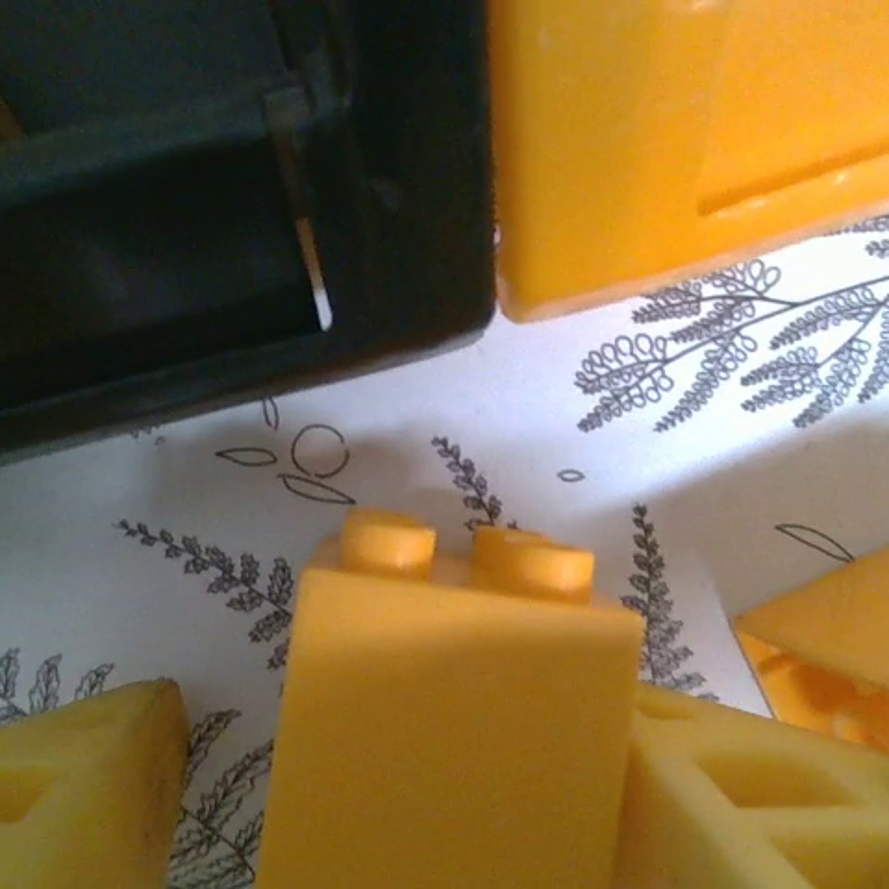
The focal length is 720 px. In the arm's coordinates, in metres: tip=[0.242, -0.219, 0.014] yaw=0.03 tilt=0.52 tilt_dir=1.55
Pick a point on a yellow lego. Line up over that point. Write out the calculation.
Yellow lego: at (452, 745)
Spot straight below the gripper: (375, 709)
Gap right in the image ≈ 0.006 m
Gap up in the image ≈ 0.005 m (measured parallel to the ground, though from here the point appears below the landing spot)
Image right, in the arm's axes = (cos(yaw), sin(yaw)) = (cos(0.03), sin(0.03)) = (1.000, 0.030)
Image up, in the arm's axes = (-sin(yaw), cos(yaw)) = (-0.030, 1.000)
Move = gap right × image right + gap up × image up = 0.006 × (1.000, 0.030) + 0.005 × (-0.030, 1.000) = (0.006, 0.005) m
Target = tip + move = (0.242, -0.219) + (0.006, 0.005) = (0.248, -0.214) m
Distance to move = √(0.006² + 0.005²) = 0.008 m
Lined up already (within 0.02 m)? 0.008 < 0.02, so yes
